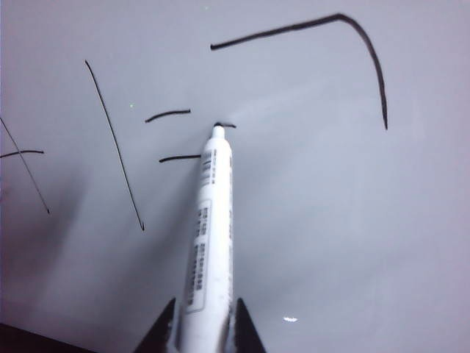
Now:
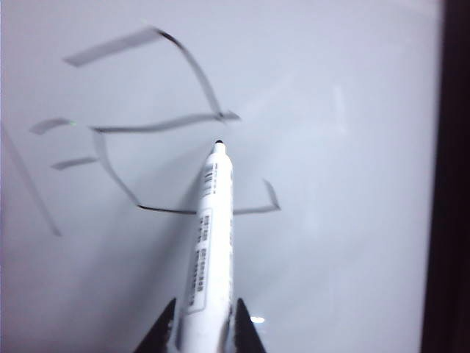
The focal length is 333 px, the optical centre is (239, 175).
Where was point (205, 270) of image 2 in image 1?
moved
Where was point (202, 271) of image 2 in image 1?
moved
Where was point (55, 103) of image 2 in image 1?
[179, 89]
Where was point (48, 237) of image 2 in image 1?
[134, 232]
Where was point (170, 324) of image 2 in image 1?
on the gripper
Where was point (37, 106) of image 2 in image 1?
[156, 91]
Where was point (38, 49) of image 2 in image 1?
[174, 25]
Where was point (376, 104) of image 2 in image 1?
out of view
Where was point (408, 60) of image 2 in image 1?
out of view
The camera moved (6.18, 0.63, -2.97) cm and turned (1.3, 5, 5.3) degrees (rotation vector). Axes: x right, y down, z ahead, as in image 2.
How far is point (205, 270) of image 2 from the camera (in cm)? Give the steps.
Match in image 1: it moved, so can't triangulate
Depth ≈ 10.6 cm
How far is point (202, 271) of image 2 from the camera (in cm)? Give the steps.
Match in image 1: it moved, so can't triangulate
Depth ≈ 10.6 cm
